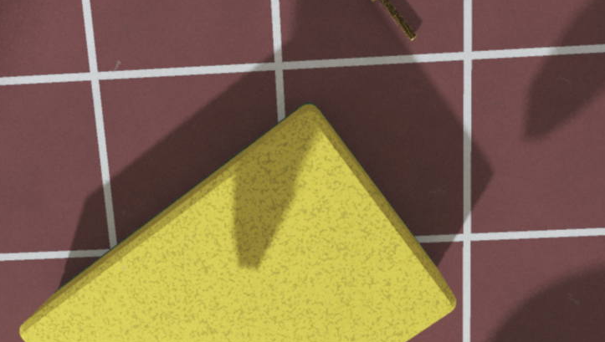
What distance is the bolt near (x=392, y=12) from the camera at?
Answer:
7.5 inches
does the sponge near (x=252, y=273) sit further than 5.2 inches away from the lens
(yes/no)
Answer:
Yes
Checking: how far is pixel (x=420, y=324) from my camera right now?
Answer:
7.1 inches
